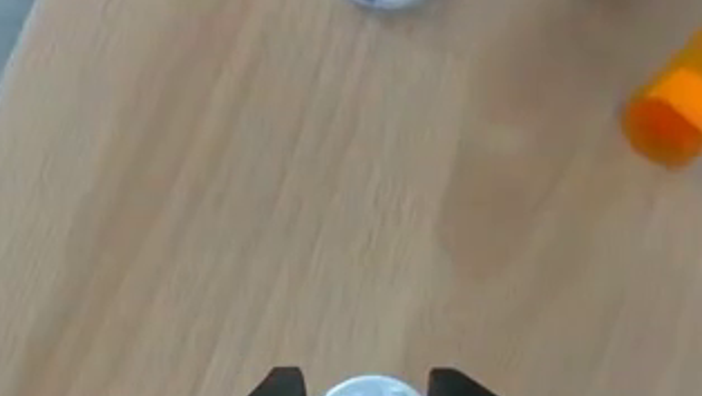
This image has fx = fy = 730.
Depth estimate for the surface at (622, 79), please.
(a) 201 millimetres (b) 112 millimetres (c) 62 millimetres (d) 35 millimetres

(a)

Looking at this photo, what's the depth of the surface at (586, 159)?
(a) 820 millimetres (b) 396 millimetres (c) 192 millimetres

(c)

How far into the scene is the surface at (325, 126), counting from the camera?
(a) 270 millimetres (b) 129 millimetres (c) 187 millimetres (d) 391 millimetres

(c)

Roughly how far is the surface at (159, 220) from the surface at (325, 126) in the actual scene?
(a) 48 millimetres (b) 30 millimetres

(a)

Range to the surface at (524, 220)?
(a) 364 millimetres (b) 93 millimetres (c) 184 millimetres

(c)

Is the surface at (79, 202) or is the surface at (633, 16) the farther one from the camera?
(a) the surface at (633, 16) (b) the surface at (79, 202)

(a)

What's the range from the camera to the surface at (159, 220)?
(a) 174 millimetres (b) 81 millimetres

(a)

